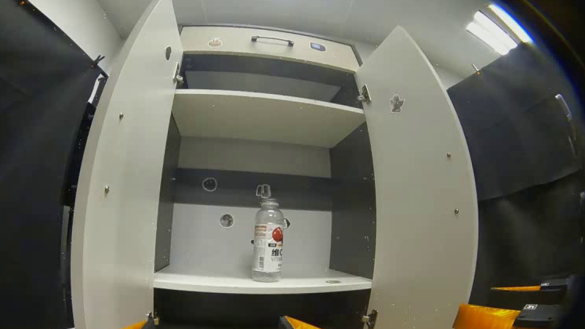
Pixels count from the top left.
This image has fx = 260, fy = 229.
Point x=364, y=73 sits 0.623 meters from the camera.
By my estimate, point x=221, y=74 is 0.672 meters from the camera.
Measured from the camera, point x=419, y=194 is 0.416 meters away.
